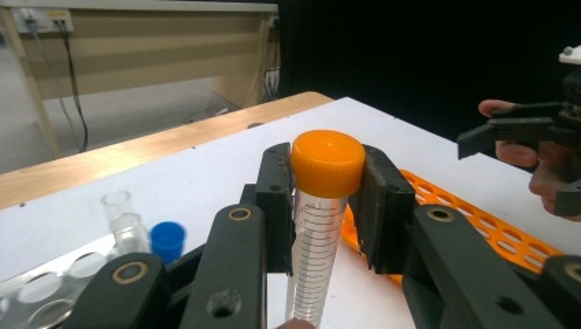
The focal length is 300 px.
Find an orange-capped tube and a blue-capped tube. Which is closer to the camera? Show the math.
Orange-capped tube: at (322, 206), depth ≈ 9.7 cm
Blue-capped tube: at (169, 240), depth ≈ 13.8 cm
Comparison: 9.7 < 13.8
Answer: orange-capped tube
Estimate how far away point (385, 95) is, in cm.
130.7
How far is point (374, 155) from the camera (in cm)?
9.9
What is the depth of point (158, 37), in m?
1.423
